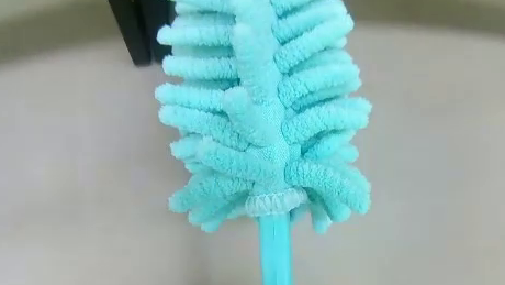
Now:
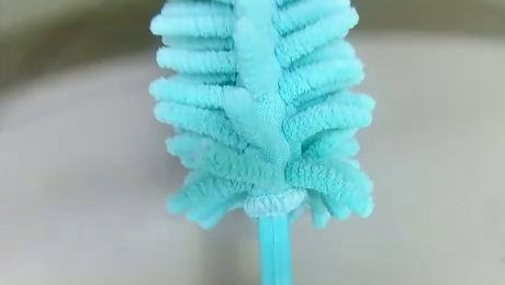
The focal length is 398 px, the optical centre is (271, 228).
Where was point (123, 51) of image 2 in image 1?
hidden
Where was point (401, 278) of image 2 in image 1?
[485, 209]
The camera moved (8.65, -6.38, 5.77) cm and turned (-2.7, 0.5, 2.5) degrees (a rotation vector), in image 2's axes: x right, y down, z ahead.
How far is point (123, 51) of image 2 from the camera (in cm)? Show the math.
In image 1: hidden, so can't triangulate
Estimated depth ≈ 18.1 cm
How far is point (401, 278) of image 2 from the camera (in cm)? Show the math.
In image 1: (485, 209)
Lens distortion: too large to triangulate
Estimated depth ≈ 21.9 cm
